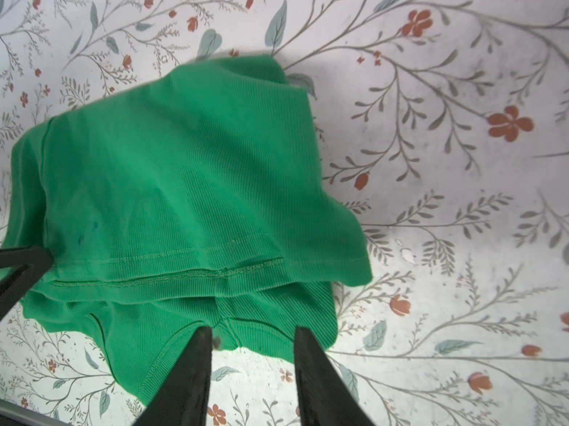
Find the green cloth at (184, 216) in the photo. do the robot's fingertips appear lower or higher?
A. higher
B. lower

B. lower

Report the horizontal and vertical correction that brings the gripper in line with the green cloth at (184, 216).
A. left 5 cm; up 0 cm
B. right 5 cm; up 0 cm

A. left 5 cm; up 0 cm

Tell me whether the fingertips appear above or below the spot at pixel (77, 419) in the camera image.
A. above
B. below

A. above

